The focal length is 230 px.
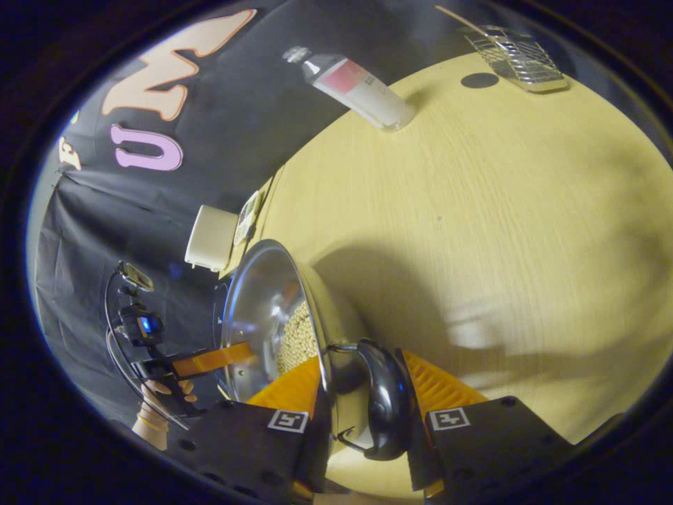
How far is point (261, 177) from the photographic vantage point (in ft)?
2.141

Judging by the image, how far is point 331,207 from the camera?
31.5 centimetres

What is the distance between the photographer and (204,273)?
1.010 m

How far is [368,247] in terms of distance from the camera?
232 millimetres

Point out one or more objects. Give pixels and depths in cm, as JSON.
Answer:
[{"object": "pot", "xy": [279, 315], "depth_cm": 28.9}]

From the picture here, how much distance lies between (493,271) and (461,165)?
115 mm

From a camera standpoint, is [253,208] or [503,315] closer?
[503,315]

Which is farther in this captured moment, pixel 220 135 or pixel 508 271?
pixel 220 135

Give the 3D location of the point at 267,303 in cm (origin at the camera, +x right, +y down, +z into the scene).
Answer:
(-9.5, 7.7, 29.2)

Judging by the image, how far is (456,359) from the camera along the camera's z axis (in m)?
0.127

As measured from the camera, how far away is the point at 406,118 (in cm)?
23.6

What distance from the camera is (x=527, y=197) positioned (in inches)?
4.56

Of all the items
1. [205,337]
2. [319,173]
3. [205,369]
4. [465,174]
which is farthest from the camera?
[205,337]

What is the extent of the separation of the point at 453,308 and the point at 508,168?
0.136 m

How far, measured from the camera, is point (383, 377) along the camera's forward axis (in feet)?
0.293

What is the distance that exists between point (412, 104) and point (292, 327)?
39.0cm

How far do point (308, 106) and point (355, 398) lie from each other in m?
0.547

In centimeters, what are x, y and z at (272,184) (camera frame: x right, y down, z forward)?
(-18.8, -21.8, 60.7)
